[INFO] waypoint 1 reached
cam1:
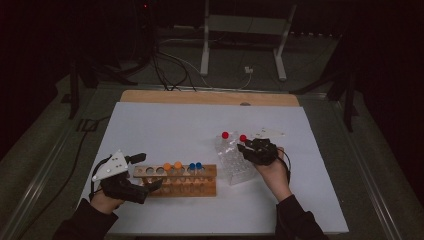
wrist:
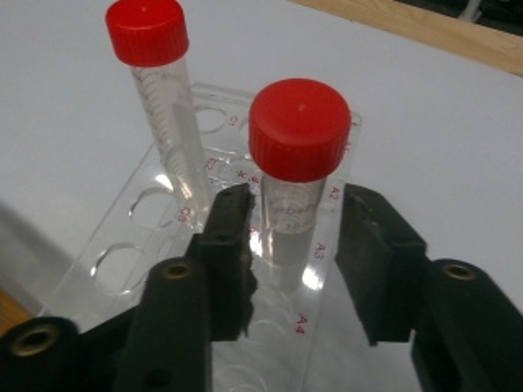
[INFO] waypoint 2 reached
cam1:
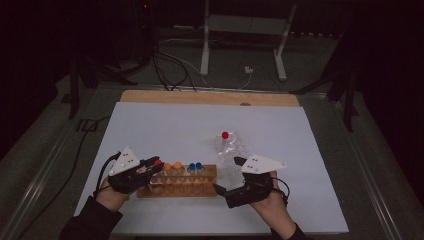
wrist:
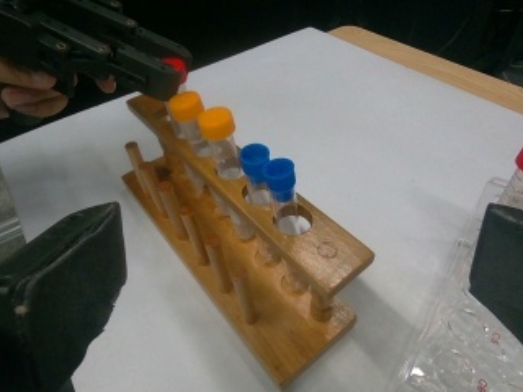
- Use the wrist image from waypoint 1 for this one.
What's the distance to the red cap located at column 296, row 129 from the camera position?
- roughly 68 mm
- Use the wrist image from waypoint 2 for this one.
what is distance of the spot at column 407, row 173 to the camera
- roughly 346 mm
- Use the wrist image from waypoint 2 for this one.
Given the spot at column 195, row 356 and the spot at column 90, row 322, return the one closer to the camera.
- the spot at column 90, row 322
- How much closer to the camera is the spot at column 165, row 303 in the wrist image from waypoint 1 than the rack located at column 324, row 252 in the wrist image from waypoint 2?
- 127 mm
